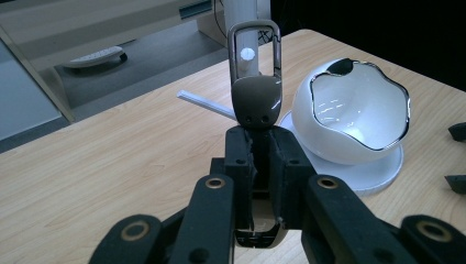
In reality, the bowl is 5.1 in wide.
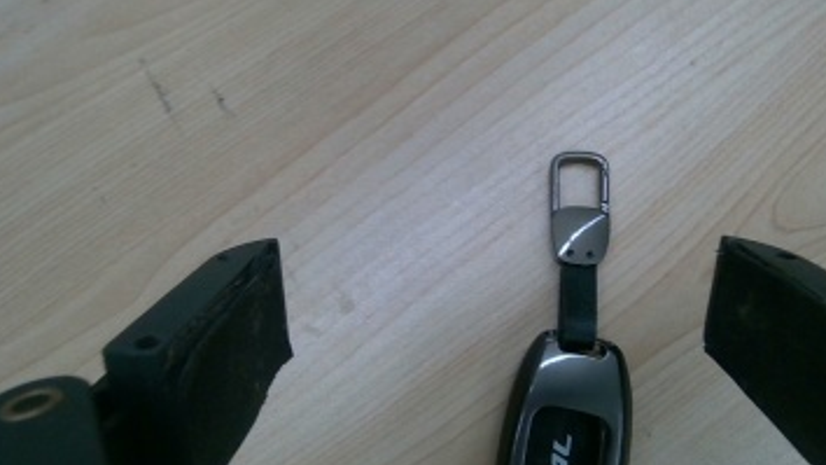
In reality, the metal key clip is 0.8 in wide.
